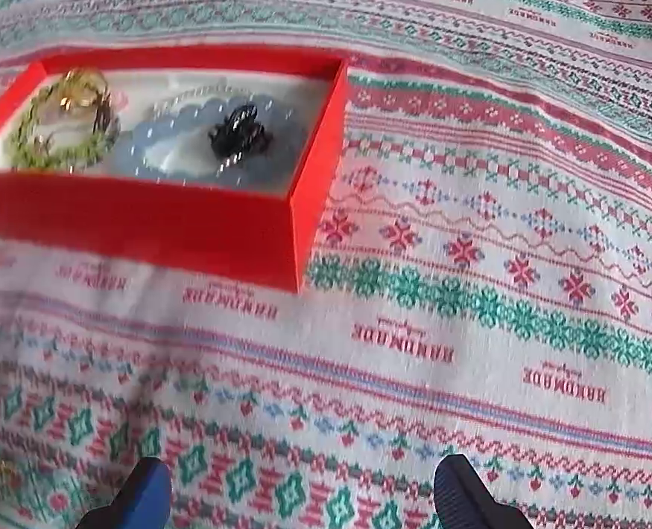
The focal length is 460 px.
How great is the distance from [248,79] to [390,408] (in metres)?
0.158

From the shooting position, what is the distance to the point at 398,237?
0.200m

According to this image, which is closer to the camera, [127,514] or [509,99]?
[127,514]

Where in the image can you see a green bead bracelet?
[59, 138]

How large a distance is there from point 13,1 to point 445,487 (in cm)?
60.1

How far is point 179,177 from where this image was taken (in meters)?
0.172

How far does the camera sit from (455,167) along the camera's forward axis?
8.89 inches

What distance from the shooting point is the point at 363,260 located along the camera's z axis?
0.640ft

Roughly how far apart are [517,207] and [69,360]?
218 millimetres

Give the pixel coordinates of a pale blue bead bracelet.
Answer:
[168,156]

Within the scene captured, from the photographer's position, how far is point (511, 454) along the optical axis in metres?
0.153

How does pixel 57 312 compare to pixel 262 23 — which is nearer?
pixel 57 312

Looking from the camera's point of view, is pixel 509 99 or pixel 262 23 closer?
pixel 509 99

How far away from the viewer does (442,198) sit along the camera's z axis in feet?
0.708

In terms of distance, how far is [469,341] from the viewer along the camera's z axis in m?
0.175

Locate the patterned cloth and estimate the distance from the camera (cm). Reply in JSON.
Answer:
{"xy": [525, 267], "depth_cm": 19.6}

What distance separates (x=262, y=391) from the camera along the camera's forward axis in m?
0.163

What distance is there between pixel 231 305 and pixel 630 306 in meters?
0.184

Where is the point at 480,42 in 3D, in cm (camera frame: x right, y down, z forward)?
(11.4, -16.9, 29.9)

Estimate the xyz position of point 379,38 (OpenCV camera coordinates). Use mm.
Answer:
(36, -149, 274)

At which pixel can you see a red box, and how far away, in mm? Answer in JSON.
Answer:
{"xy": [152, 223], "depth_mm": 169}
